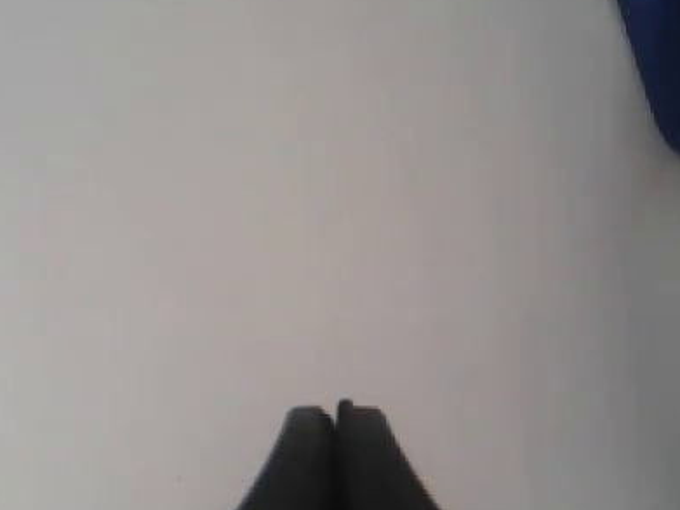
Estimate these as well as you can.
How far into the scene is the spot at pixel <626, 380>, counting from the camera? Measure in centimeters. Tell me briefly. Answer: It's about 35.1cm away.
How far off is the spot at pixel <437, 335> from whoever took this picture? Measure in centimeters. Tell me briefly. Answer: Estimated at 34.8cm.
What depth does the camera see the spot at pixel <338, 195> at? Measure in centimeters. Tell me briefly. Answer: Close to 35.2cm.
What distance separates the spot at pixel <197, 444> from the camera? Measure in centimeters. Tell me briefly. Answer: Looks like 33.1cm.
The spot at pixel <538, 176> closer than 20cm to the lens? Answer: Nope.
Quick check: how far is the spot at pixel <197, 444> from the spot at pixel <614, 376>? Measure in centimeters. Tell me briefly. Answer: I get 16.9cm.
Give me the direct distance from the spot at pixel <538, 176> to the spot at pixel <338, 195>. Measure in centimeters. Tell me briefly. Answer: Around 8.5cm, point to point.
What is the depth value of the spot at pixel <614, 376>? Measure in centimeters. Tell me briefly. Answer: I'd estimate 35.1cm.
